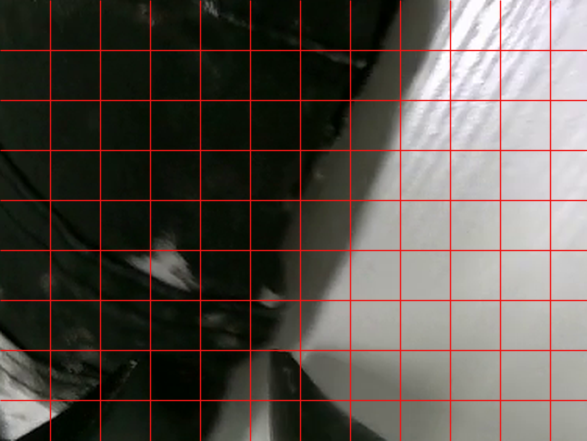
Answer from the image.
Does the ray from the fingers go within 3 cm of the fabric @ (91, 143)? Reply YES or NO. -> NO
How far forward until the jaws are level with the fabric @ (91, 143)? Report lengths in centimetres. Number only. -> 1.9
